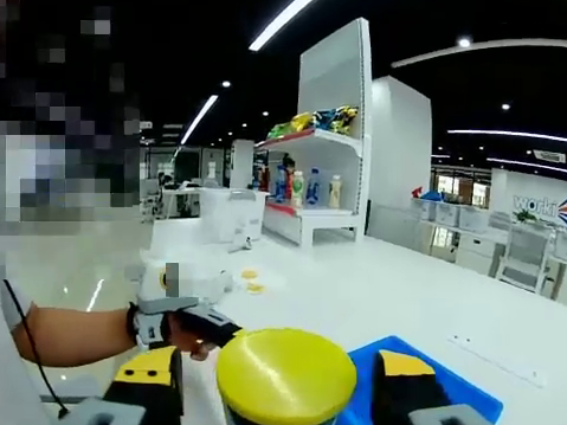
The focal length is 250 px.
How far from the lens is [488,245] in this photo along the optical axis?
168.6 centimetres

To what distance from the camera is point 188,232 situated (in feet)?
4.152

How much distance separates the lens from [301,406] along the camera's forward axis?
3.26 inches

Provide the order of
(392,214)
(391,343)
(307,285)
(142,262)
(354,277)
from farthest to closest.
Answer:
(392,214), (354,277), (307,285), (391,343), (142,262)

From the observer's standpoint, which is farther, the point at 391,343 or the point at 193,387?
the point at 391,343

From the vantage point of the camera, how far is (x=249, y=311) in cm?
53.2

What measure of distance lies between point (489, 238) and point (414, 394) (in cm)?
247.1

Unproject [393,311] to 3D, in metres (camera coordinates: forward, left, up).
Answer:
(0.547, -0.278, -0.243)

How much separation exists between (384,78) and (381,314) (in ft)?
9.902

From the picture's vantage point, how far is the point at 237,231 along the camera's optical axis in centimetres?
112.9

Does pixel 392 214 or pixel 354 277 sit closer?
pixel 354 277

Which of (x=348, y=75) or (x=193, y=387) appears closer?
(x=193, y=387)

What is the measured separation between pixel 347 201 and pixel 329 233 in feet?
0.790

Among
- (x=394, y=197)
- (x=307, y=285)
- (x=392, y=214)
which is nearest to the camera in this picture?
(x=307, y=285)

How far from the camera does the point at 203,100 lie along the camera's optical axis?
4.419 m

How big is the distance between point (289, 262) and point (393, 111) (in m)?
2.579

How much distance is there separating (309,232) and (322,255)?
14.4 cm

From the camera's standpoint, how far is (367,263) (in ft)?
3.048

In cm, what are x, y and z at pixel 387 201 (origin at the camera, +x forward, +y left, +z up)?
(270.5, -119.6, 13.8)

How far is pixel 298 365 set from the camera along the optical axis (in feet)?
0.360

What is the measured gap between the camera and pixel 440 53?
1.918 meters

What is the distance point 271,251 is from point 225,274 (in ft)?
1.324

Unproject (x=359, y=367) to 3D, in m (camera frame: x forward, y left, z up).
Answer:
(0.302, -0.113, -0.223)
